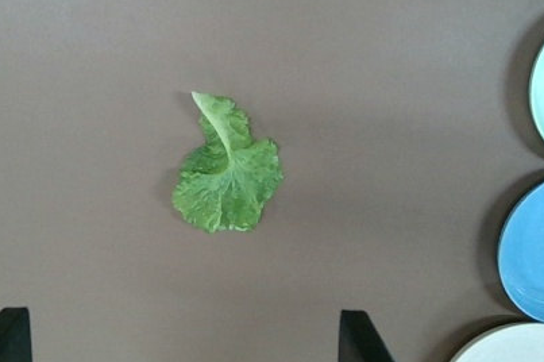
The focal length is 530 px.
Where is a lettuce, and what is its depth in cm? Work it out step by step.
Position in the image: (230, 177)
Edges: (219, 229), (242, 111)
Apparent size = √((242 - 219)² + (229 - 111)²) = 120 px
Physical size ≈ 13.8 cm
Depth = focal length · physical size / apparent size = 530 · 13.8 / 120 = 61.0 cm
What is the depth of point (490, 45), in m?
0.595
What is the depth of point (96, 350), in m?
0.641
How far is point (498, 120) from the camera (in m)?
0.612
